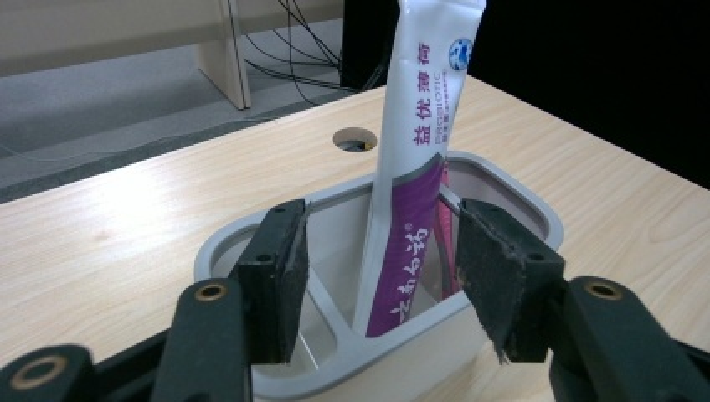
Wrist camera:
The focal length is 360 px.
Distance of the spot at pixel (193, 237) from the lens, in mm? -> 287 millimeters.
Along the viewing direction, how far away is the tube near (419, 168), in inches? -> 5.8 inches.
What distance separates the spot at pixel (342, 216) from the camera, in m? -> 0.174 meters.
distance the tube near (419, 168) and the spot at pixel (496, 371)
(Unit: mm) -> 154 millimeters.
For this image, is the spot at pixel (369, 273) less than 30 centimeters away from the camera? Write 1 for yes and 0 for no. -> 1
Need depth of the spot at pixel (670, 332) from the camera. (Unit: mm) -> 253 millimeters.
